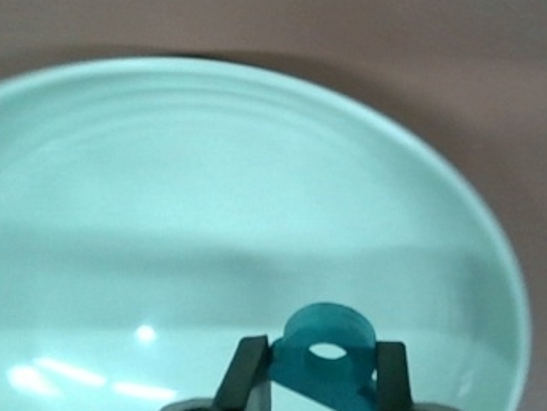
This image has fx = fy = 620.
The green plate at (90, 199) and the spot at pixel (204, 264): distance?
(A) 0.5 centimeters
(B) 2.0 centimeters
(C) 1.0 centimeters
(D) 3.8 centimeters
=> D
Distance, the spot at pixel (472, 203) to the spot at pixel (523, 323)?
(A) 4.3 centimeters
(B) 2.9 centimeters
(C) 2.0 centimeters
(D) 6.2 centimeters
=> A
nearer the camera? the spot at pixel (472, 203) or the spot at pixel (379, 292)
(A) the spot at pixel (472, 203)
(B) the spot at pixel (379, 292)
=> A
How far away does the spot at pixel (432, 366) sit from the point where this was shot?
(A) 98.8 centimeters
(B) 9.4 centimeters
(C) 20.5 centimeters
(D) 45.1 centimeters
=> C
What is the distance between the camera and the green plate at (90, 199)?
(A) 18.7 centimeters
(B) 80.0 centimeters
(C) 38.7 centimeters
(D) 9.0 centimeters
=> A
